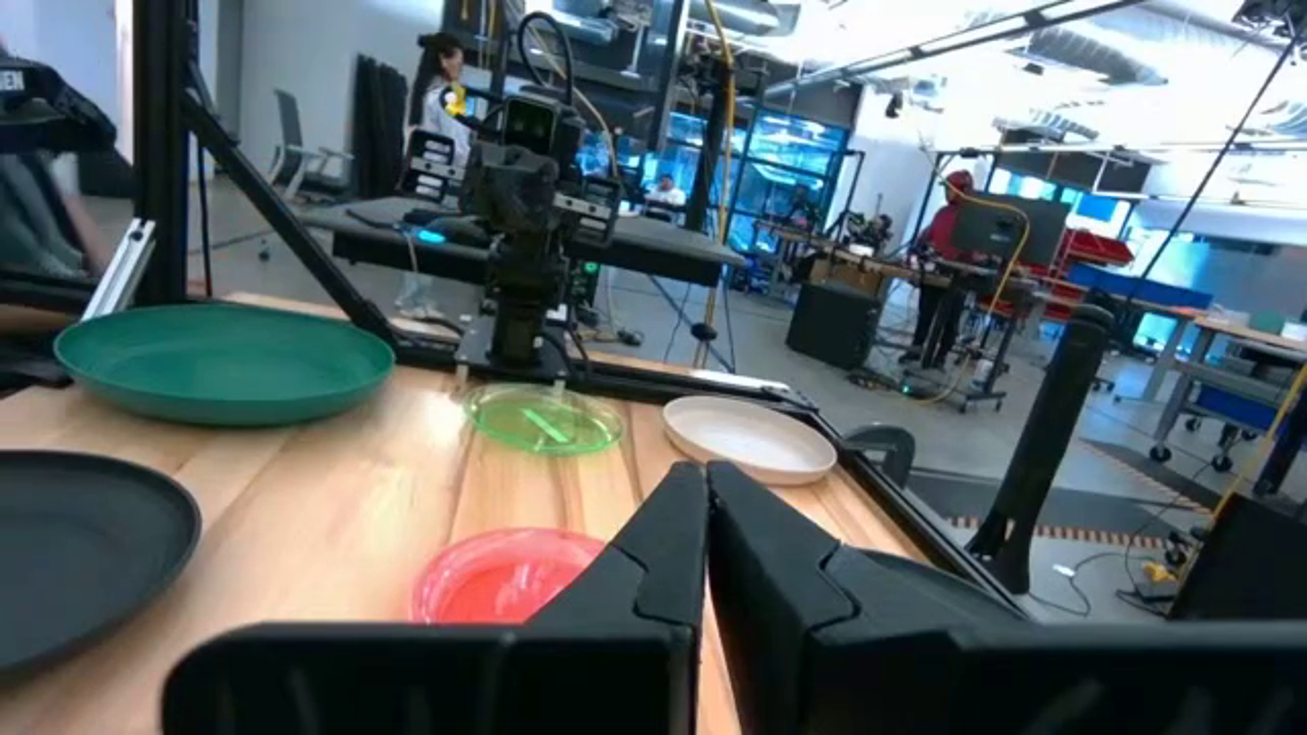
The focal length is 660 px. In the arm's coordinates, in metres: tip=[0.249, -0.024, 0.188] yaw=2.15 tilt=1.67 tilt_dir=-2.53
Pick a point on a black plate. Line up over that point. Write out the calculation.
Black plate: pixel (97, 517)
Going straight down, the gripper lands: below the image
Error right in the image ~ -0.277 m
Error up in the image ~ 0.223 m
Image right, in the arm's axes = (cos(yaw), sin(yaw)) = (cos(2.15), sin(2.15)) = (-0.547, 0.837)
Image up, in the arm's axes = (-sin(yaw), cos(yaw)) = (-0.837, -0.547)
Move = error right * image right + error up * image up = -0.277 * (-0.547, 0.837) + 0.223 * (-0.837, -0.547) = (-0.035, -0.354) m
Target = tip + move = (0.249, -0.024) + (-0.035, -0.354) = (0.214, -0.378) m
Distance to move = sqrt((-0.035)**2 + (-0.354)**2) = 0.356 m
Lined up before the move (within 0.02 m)? 0.356 >= 0.02, so no
